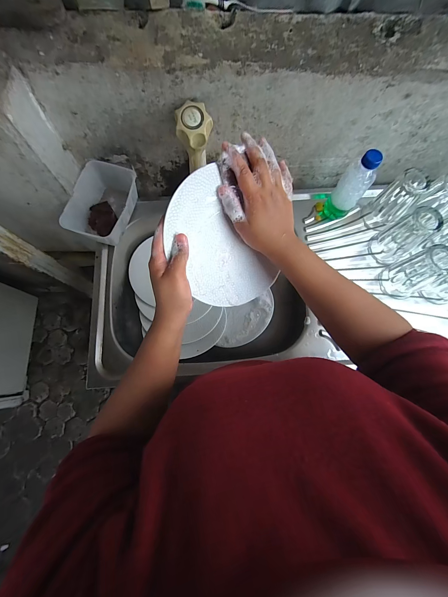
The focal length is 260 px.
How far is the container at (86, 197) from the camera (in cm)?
57.2
